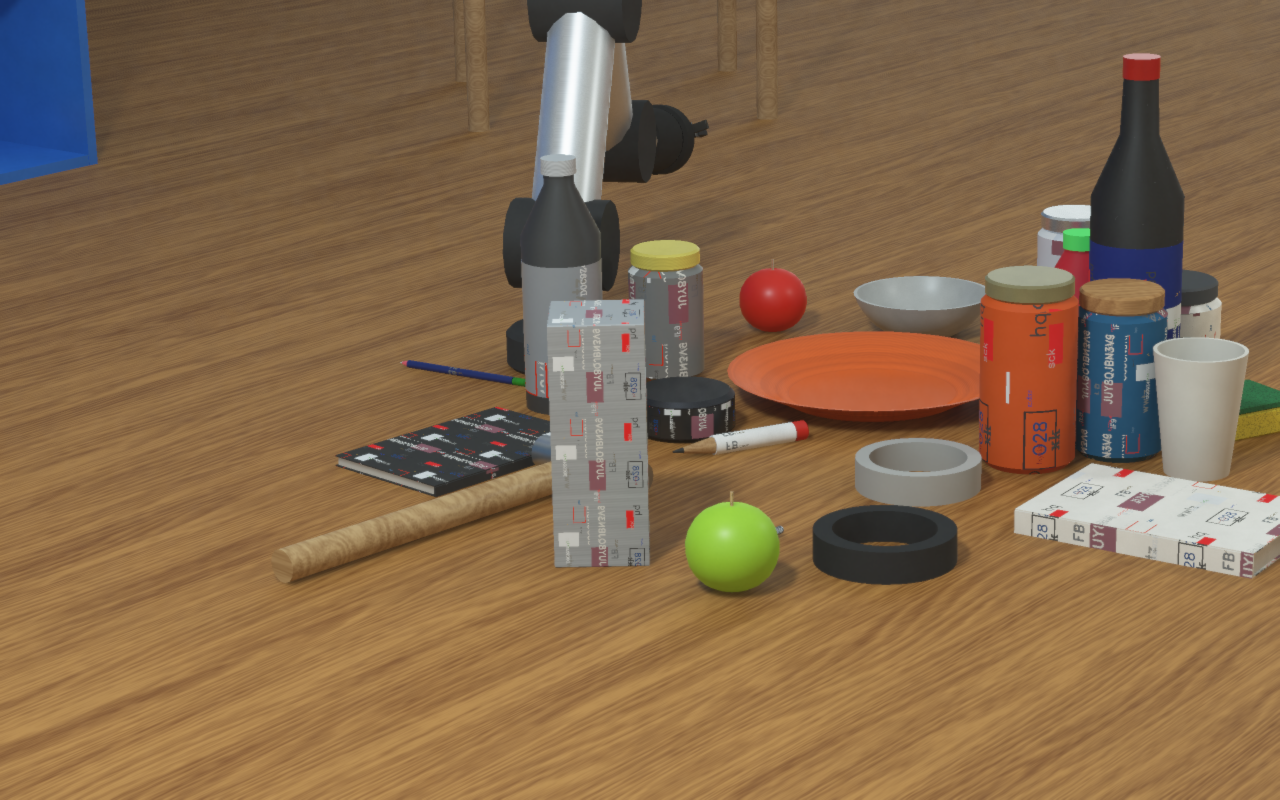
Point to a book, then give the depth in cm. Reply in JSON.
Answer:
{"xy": [452, 452], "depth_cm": 220.0}

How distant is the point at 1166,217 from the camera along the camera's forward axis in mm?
2212

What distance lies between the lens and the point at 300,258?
289.5 centimetres

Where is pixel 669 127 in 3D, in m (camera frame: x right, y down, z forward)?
(0.030, -0.279, 2.793)

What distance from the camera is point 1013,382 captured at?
211.8 centimetres

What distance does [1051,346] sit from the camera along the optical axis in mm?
2109

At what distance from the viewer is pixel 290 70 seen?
4.040 meters

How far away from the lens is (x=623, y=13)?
96.46 inches

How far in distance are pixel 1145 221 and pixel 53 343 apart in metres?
1.039

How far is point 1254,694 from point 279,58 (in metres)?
2.701

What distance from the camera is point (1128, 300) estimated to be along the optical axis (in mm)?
2124

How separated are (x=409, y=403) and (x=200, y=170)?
42.43 inches

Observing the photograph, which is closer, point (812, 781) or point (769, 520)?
point (812, 781)

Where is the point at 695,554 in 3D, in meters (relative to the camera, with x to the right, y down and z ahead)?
(0.038, 0.107, 1.887)

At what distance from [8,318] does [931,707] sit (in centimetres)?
129.2

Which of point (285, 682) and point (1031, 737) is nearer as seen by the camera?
point (1031, 737)

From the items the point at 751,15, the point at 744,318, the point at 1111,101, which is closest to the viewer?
the point at 744,318

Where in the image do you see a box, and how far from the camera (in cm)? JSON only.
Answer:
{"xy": [598, 433], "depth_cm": 193.2}

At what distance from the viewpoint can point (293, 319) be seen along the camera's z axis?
2.651m
